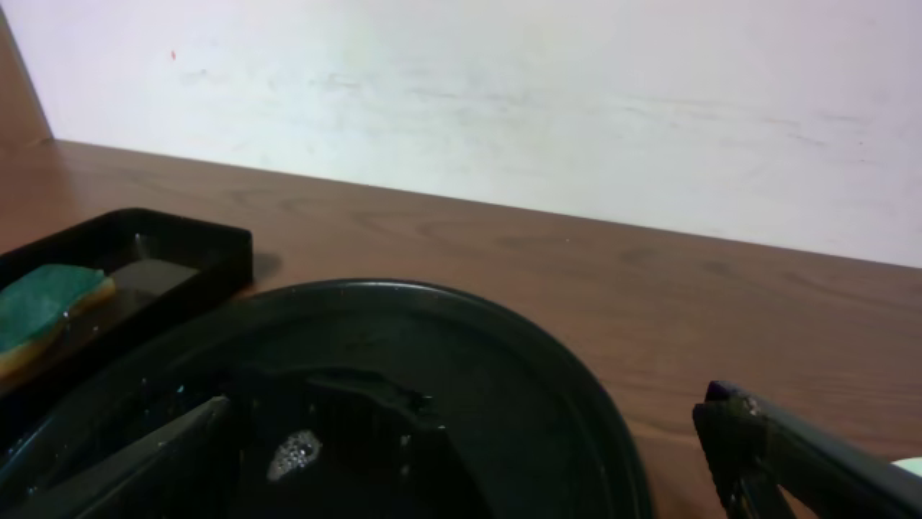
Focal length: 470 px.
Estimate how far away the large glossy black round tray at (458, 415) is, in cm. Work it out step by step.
Physical size: about 35.3 cm
Opposite edges: (66, 398), (608, 398)
Apparent size = 608 - 66 = 542 px
Depth = focal length * physical size / apparent size = 470 * 35.3 / 542 = 30.6 cm
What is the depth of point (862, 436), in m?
0.321
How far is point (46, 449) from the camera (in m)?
0.275
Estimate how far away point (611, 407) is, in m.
0.310
